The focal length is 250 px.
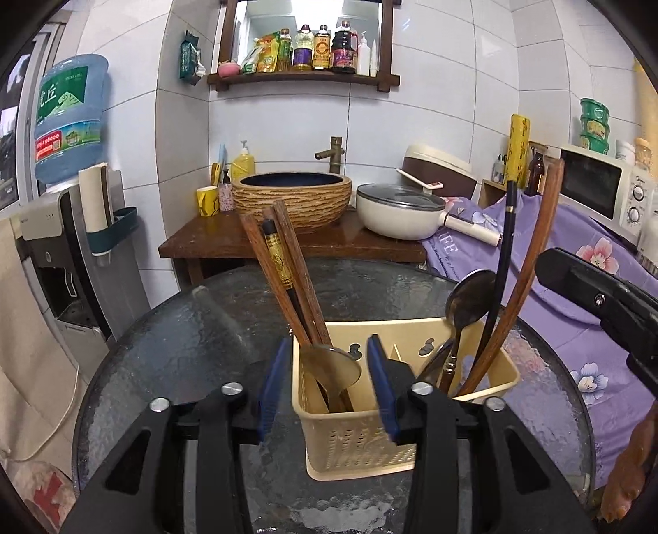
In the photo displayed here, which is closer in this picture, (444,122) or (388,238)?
(388,238)

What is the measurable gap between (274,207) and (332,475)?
234mm

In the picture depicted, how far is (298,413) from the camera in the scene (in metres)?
0.108

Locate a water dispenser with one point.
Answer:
[70, 206]

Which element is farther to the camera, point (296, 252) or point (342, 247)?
point (342, 247)

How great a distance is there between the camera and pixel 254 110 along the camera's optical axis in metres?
0.838

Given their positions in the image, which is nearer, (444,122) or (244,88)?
(244,88)

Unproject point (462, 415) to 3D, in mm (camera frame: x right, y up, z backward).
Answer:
(43, -45, -63)

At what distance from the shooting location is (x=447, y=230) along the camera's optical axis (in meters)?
0.688

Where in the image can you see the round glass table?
[185,353]

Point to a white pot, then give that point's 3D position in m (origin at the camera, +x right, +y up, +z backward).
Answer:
(399, 212), at (0.188, 0.169, -0.641)

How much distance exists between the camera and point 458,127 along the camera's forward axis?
2.919 feet

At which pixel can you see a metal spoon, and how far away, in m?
[332,370], 0.144 m

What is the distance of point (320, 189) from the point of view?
25.07 inches

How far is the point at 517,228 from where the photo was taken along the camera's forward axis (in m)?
0.724

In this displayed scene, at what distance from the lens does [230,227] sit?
76.0 centimetres

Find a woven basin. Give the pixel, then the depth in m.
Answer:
(292, 197), 0.621 m

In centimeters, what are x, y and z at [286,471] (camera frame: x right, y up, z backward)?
(-4.2, -19.4, -19.3)

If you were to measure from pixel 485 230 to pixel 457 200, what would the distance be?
0.224 metres

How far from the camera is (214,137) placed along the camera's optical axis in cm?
87.8

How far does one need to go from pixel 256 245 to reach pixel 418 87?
112.0cm

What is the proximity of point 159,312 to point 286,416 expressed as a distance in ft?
1.008

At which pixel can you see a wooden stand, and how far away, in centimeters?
(384, 248), 66.8 centimeters
